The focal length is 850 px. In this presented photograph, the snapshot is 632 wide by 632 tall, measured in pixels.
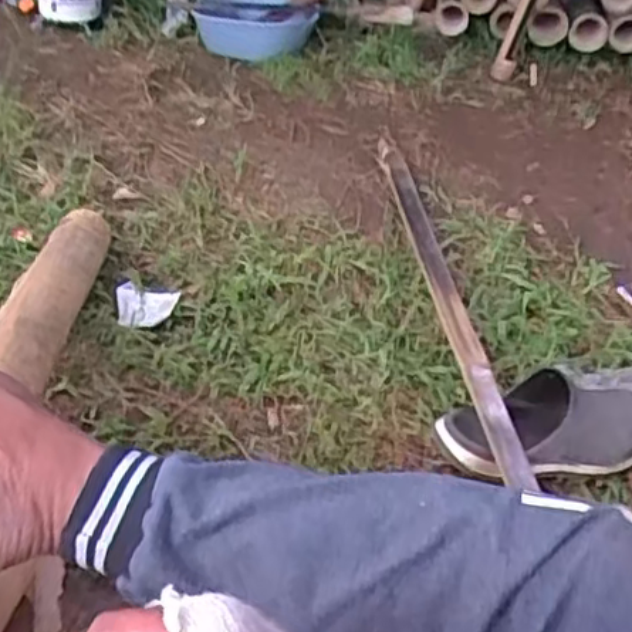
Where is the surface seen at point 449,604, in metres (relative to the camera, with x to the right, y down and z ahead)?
(0.075, 0.163, 0.485)

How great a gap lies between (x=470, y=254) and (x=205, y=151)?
431 millimetres

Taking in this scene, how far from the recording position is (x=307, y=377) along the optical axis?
0.950 meters

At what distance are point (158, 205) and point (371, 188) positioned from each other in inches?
12.33

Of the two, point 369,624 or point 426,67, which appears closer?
point 369,624

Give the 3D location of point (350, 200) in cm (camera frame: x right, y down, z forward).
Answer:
(4.9, -16.7, 123.8)

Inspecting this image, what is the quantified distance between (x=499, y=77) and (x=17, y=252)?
930 millimetres

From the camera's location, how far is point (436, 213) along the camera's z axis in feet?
4.094

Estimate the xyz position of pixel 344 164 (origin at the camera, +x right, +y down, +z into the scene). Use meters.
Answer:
(0.043, -0.232, 1.304)

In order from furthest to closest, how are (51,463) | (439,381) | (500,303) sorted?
(500,303) > (439,381) > (51,463)

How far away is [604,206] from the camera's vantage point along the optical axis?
1.337 m

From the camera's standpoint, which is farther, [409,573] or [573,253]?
[573,253]

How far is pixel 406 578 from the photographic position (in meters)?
0.495

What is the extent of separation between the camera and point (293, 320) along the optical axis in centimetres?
104.6

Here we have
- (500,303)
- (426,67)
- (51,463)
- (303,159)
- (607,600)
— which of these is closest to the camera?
(607,600)

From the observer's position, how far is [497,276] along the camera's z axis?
119.4 cm

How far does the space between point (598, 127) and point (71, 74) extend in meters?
0.914

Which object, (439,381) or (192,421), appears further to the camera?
(439,381)

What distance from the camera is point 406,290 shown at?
3.724ft

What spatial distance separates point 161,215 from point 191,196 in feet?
0.173

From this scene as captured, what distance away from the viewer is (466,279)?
119.0 cm

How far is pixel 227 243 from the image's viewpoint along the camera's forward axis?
1.133 metres

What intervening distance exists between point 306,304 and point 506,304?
10.99 inches
